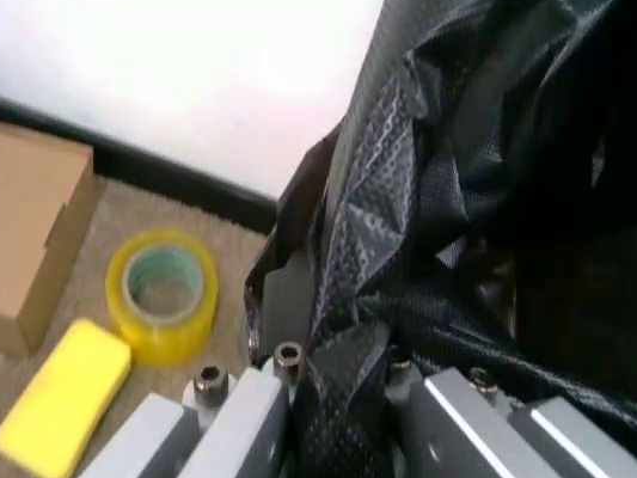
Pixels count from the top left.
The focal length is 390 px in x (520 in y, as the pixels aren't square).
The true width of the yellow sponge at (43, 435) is 6.7 centimetres.
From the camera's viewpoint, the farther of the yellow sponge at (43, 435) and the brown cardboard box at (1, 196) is the brown cardboard box.
